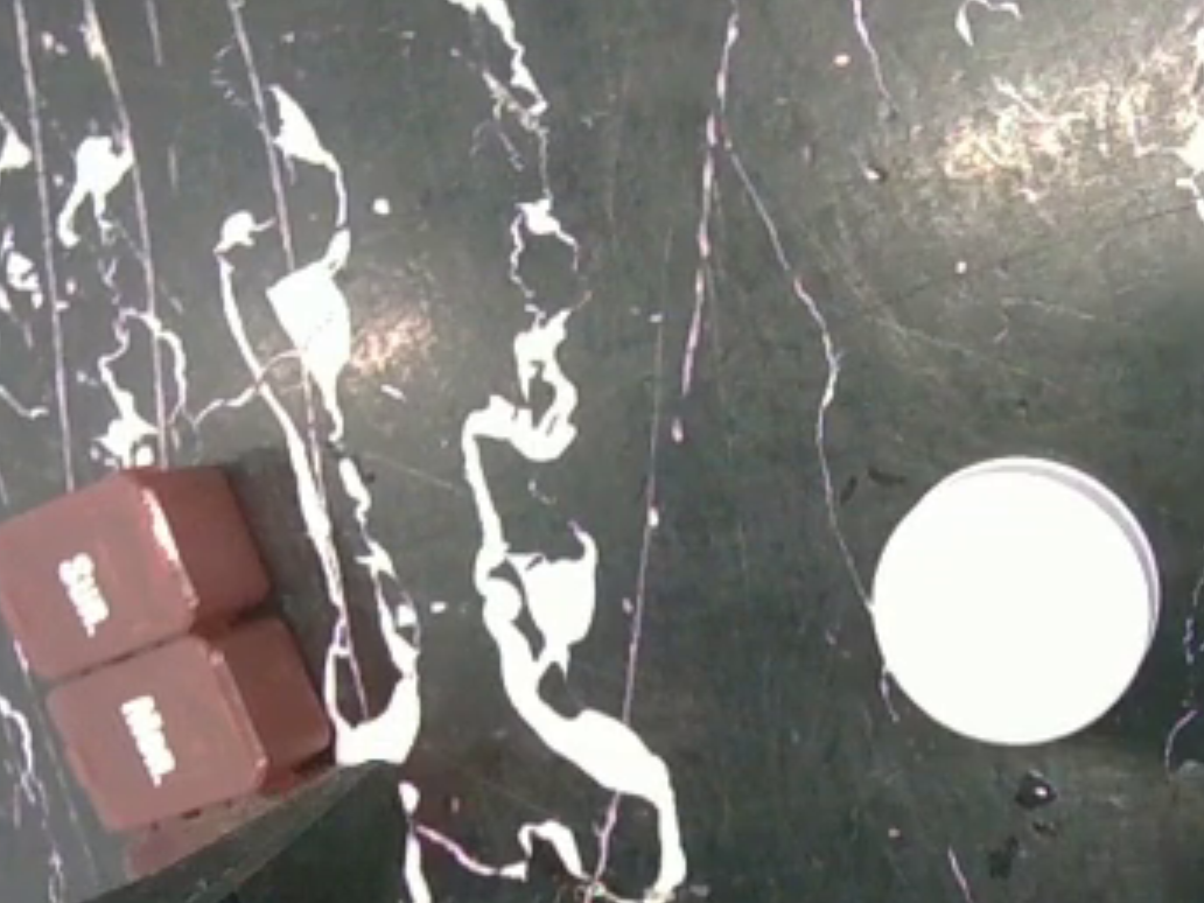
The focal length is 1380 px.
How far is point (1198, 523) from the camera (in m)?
0.192
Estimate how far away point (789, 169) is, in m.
0.197
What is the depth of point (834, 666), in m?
0.214
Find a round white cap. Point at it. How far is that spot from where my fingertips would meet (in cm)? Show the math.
Where the fingertips would meet: pixel (772, 802), depth ≈ 14.9 cm
Round white cap: pixel (1013, 596), depth ≈ 19.0 cm
Ahead = object depth − fingertip depth = 19.0 − 14.9 = 4.1 cm
Right of the fingertips ≈ 3.3 cm
Down from the fingertips ≈ -2.3 cm
Straight-line distance = √(ahead² + right² + down²) = √(4.1² + 3.3² + (-2.3)²) = 5.7 cm
